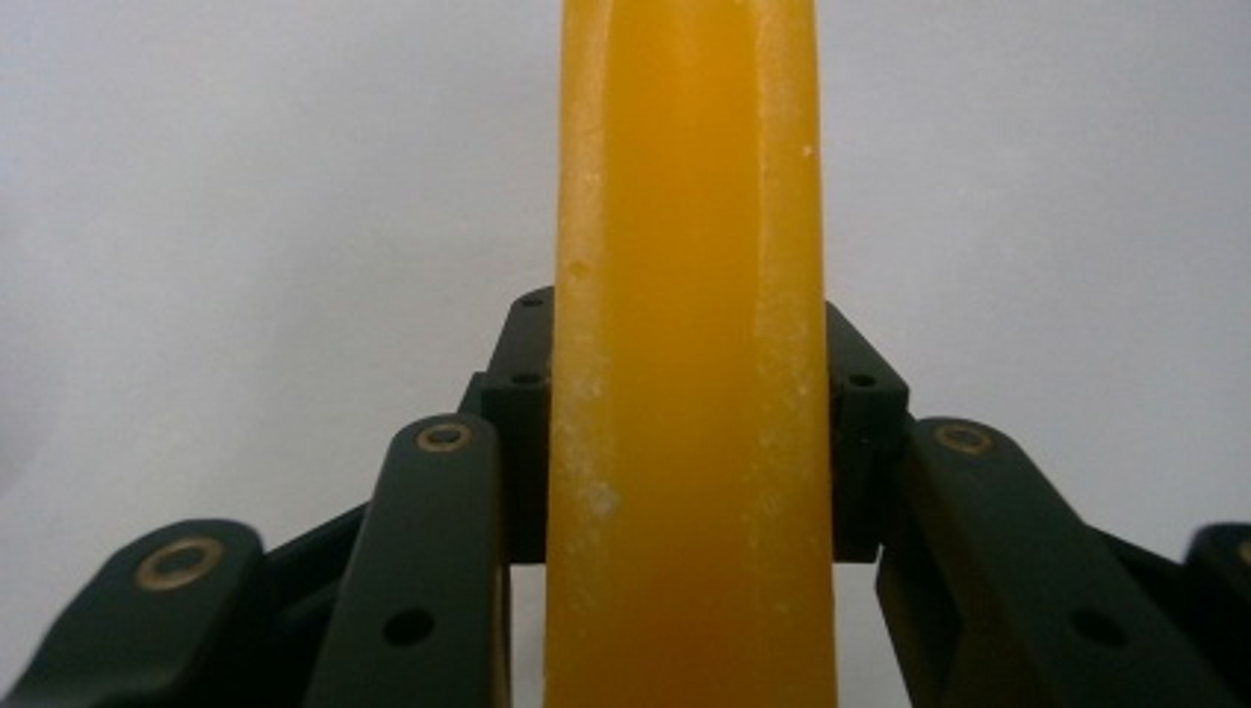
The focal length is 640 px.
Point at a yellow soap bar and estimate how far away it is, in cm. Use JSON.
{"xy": [688, 526], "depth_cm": 7.1}
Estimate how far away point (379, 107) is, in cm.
17.5
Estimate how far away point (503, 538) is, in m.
0.068
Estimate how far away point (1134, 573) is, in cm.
6.5
